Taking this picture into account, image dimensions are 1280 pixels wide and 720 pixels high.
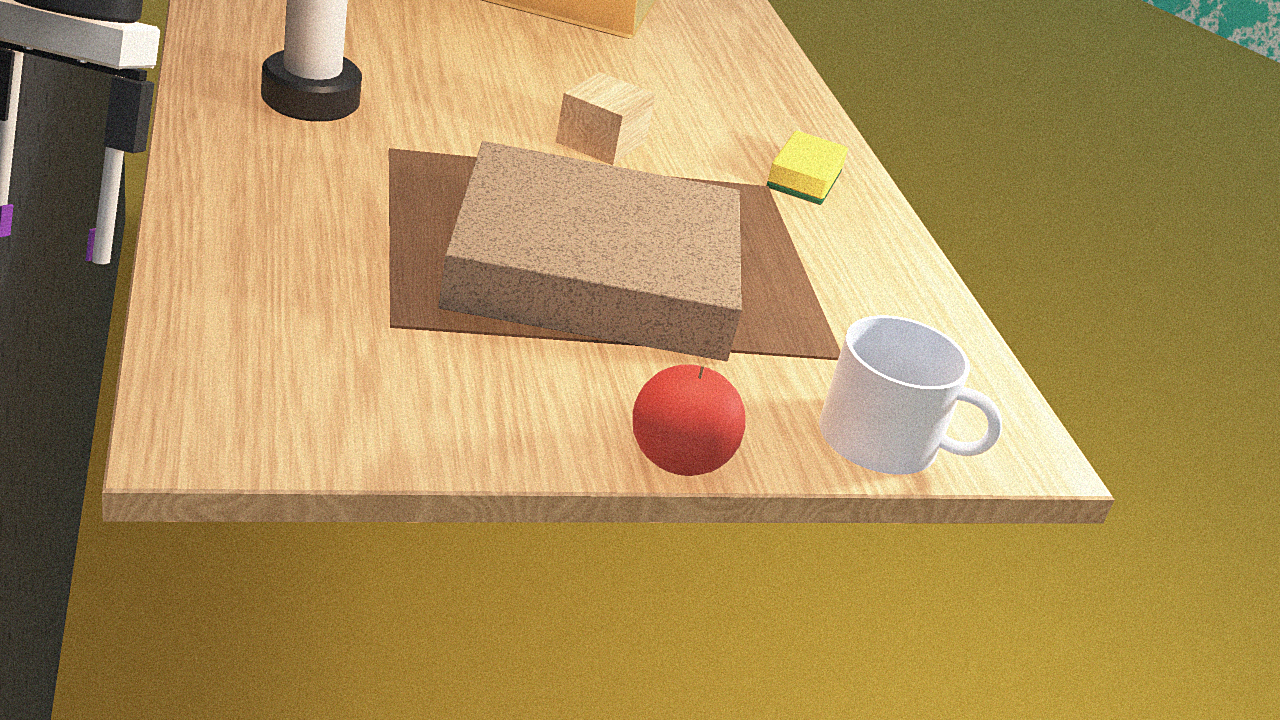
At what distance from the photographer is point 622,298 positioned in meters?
1.099

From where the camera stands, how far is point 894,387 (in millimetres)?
1010

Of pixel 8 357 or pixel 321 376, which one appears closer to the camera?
pixel 321 376

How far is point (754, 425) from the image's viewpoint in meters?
1.069

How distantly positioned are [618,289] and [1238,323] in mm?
1938

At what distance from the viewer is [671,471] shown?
98.6cm

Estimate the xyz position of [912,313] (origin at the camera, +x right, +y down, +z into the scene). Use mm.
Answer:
(234, -40, 1247)

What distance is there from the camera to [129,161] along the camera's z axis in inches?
94.91

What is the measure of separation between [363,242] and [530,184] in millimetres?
144

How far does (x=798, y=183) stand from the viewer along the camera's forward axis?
54.27 inches

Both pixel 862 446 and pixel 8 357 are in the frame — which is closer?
pixel 862 446

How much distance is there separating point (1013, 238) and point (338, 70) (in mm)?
1764

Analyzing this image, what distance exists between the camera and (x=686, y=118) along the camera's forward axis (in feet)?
4.881

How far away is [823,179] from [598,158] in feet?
0.700

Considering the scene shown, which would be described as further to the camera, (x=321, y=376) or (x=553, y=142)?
(x=553, y=142)

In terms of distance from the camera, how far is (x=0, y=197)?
0.869 metres

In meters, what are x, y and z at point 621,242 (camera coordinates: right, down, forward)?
(-0.015, -0.093, 1.149)

